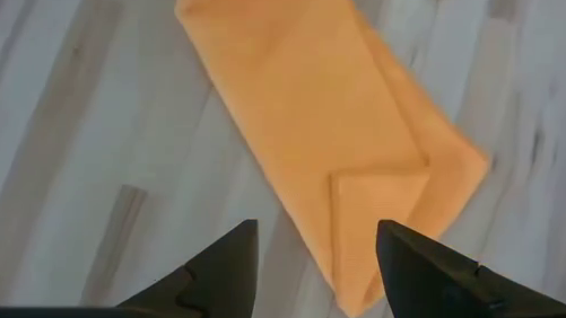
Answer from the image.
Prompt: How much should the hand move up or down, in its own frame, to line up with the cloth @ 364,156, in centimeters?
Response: Down: 4.5 centimeters.

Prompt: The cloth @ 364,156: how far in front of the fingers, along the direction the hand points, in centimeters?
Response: 21.0 centimeters.

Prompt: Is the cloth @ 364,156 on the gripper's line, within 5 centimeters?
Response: Nope.

